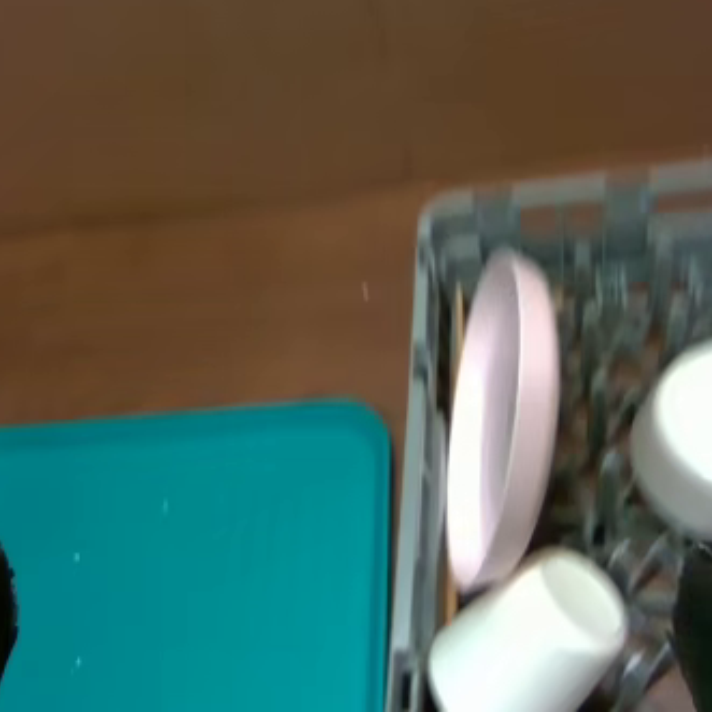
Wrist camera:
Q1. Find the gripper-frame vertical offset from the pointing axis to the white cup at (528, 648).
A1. 0.196 meters down

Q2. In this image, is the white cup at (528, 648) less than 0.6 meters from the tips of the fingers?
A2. Yep

